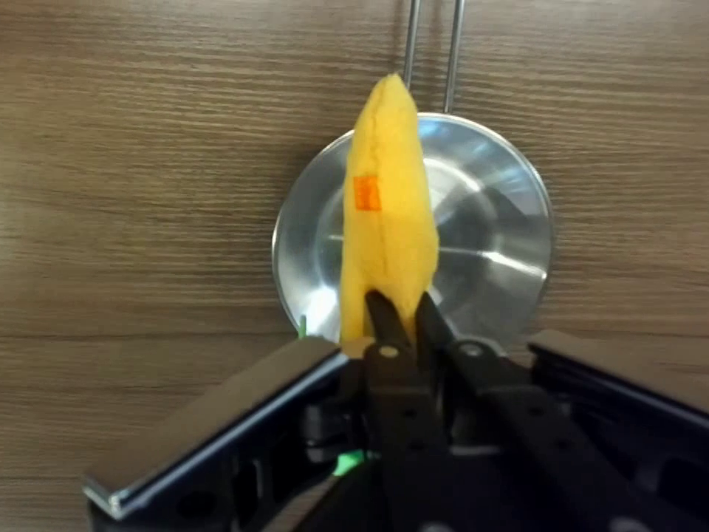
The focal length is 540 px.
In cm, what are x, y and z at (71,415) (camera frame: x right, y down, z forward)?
(-17.6, 9.3, 32.4)

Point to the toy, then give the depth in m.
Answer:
[388,177], 0.165 m

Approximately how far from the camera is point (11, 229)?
28.6 centimetres

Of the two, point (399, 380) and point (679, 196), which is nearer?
point (399, 380)

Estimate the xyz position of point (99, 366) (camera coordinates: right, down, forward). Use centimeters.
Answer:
(-15.3, 6.0, 31.4)

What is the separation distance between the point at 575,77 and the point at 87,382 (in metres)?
0.319

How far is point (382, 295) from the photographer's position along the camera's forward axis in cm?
16.5

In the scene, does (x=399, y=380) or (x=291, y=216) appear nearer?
(x=399, y=380)

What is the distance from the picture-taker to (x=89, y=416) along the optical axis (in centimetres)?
32.4

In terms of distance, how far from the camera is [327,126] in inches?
10.90

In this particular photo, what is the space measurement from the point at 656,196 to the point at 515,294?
0.094 m

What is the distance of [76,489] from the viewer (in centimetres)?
34.0

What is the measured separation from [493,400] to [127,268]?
0.245 meters

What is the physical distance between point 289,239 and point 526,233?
11.8cm

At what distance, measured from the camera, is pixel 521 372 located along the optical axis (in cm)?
12.7

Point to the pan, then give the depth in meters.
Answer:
(488, 222), 0.280 meters

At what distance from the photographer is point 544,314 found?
318mm

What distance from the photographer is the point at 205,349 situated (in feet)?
1.029

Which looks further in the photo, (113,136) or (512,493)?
(113,136)
